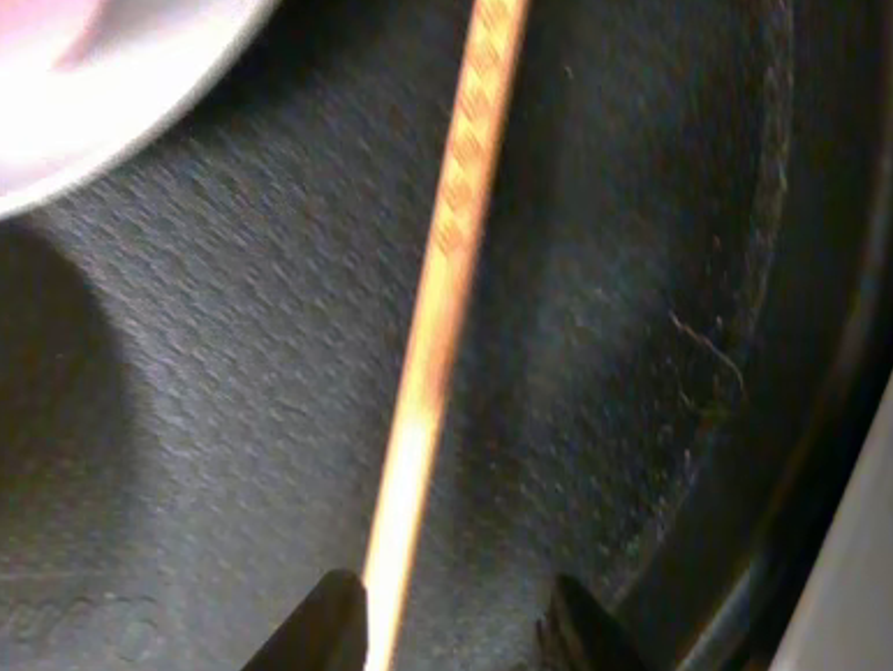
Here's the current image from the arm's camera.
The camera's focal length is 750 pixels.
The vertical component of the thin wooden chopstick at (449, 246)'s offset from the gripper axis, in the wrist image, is 3 centimetres up.
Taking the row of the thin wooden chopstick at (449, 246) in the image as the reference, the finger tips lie below it.
